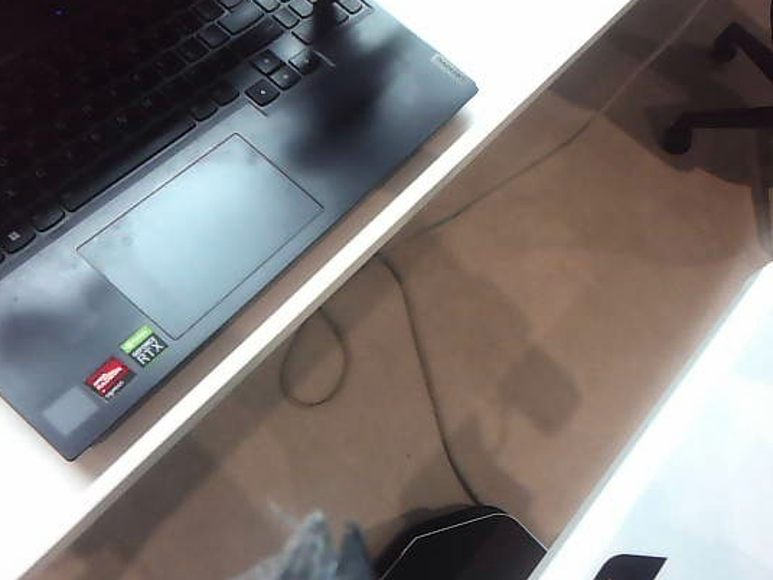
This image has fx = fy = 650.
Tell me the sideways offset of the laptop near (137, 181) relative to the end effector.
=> 14.5 centimeters to the left
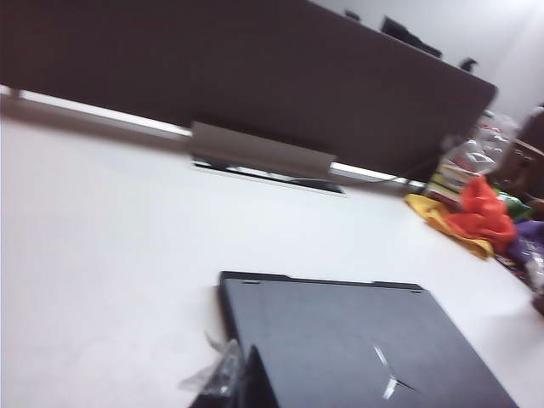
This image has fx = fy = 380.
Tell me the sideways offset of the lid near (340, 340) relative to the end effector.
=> 8.2 centimeters to the right
